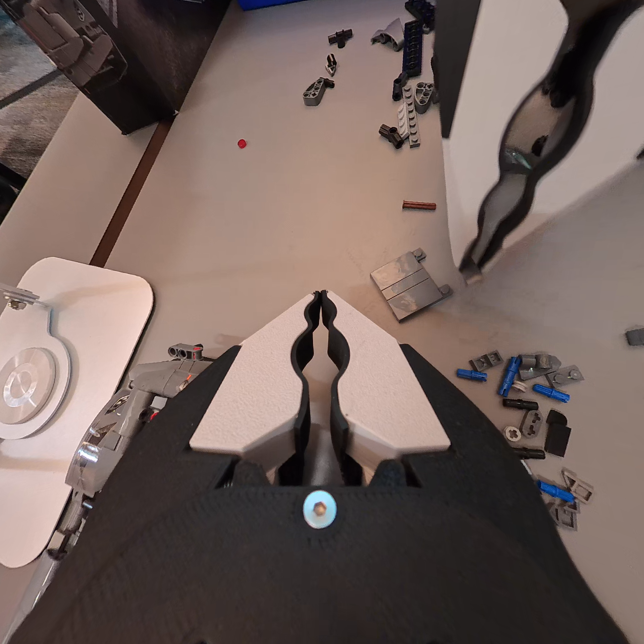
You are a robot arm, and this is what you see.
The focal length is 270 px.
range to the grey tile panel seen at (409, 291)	183 millimetres.
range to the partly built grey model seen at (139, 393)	151 millimetres.
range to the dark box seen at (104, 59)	243 millimetres.
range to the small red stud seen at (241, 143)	257 millimetres.
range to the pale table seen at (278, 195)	235 millimetres.
